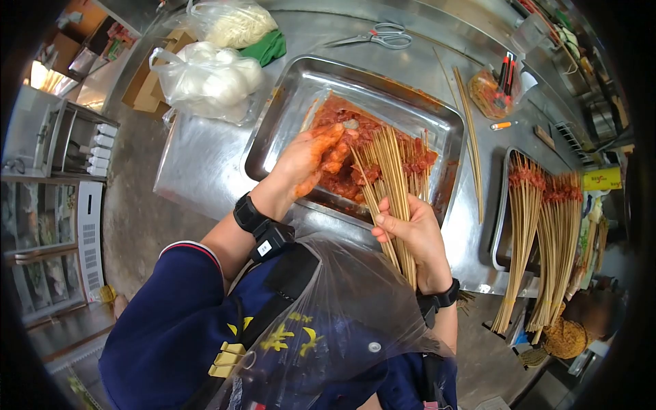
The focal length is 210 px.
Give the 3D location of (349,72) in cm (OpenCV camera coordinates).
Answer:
(6.0, -27.5, 38.0)

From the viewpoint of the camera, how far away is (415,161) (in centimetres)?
31.1

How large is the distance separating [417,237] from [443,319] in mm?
153

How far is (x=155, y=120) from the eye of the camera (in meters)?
1.155

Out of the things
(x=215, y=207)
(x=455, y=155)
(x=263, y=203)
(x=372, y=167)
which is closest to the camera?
(x=263, y=203)

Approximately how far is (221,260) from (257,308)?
0.129 m

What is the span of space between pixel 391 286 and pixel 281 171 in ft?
0.629

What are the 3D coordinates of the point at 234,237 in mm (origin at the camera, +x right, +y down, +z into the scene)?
(-117, 48, 269)

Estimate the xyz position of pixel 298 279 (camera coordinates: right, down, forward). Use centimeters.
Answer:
(-2.1, 7.4, 19.3)

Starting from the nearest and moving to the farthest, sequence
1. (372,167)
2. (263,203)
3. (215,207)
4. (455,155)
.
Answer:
(263,203), (372,167), (455,155), (215,207)

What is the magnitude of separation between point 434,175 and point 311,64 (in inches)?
13.43

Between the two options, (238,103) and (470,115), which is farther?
(470,115)

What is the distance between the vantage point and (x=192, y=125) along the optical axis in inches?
16.38

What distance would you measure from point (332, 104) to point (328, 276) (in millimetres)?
308

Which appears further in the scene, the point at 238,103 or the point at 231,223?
the point at 238,103

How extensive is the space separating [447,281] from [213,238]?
33.6cm

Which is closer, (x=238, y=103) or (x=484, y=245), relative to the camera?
(x=238, y=103)

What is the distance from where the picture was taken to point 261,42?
1.266 ft

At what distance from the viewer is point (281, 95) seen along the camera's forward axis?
37.1cm

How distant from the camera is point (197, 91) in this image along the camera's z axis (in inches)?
10.96

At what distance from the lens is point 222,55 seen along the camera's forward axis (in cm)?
32.4

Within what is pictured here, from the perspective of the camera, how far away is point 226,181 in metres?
0.407

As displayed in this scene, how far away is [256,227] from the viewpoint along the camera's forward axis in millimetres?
271
